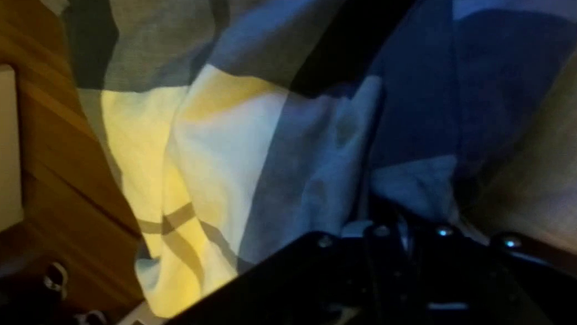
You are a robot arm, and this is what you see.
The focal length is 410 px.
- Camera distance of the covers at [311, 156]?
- Relative to the camera, the covers at [311, 156] sits at a depth of 14.5 cm.
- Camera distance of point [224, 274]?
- Relative to the camera, point [224, 274] sits at a depth of 16.1 cm.
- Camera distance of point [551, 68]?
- Relative to the camera, point [551, 68] sits at a depth of 12.6 cm.
